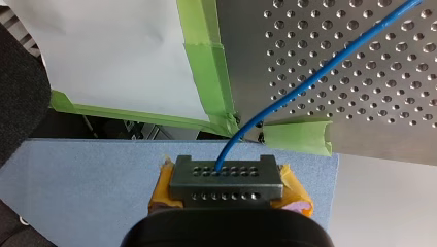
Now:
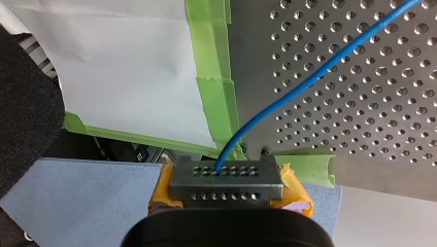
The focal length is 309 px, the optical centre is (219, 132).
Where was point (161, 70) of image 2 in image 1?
[146, 37]
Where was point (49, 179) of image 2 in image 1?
[40, 161]
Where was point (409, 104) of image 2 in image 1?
[409, 61]
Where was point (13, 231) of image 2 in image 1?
[8, 215]
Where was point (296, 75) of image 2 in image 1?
[289, 35]
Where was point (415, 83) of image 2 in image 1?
[417, 38]
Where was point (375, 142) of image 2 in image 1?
[373, 105]
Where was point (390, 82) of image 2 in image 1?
[389, 39]
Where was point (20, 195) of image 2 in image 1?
[10, 178]
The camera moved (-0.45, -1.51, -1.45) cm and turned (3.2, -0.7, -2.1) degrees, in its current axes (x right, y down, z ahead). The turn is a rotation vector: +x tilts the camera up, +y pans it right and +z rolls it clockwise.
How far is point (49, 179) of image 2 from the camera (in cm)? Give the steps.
Same point in image 1: (40, 161)
Lens distortion: small
Corrected for the turn = (40, 161) rotated by (-3.2, 0.7, 2.1) degrees = (43, 172)
Disparity in y = 172 - 179 = -7 px, too small to triangulate
Depth ≈ 53.4 cm
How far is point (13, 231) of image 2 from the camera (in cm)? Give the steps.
Same point in image 1: (8, 215)
Lens distortion: small
Corrected for the turn = (8, 215) rotated by (-3.2, 0.7, 2.1) degrees = (7, 225)
Disparity in x = 7 - 13 = -6 px, too small to triangulate
Depth ≈ 69.1 cm
